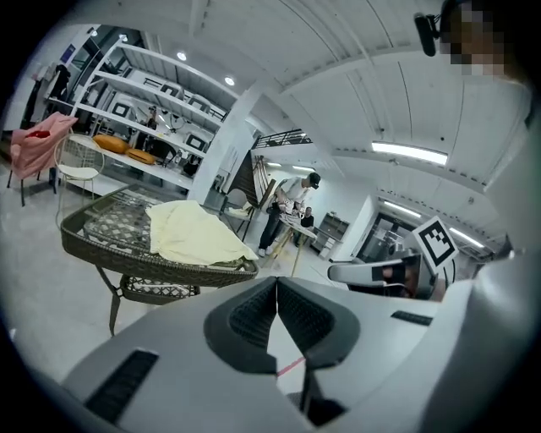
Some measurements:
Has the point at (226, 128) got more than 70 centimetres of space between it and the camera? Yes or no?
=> yes
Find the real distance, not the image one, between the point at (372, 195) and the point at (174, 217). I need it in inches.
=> It's about 191.7 inches.
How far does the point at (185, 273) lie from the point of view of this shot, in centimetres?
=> That's 27.3 centimetres.
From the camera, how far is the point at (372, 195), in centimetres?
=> Roughly 355.0 centimetres from the viewpoint.
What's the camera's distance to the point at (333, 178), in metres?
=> It's about 4.194 metres away.
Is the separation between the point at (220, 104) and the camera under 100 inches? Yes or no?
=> yes
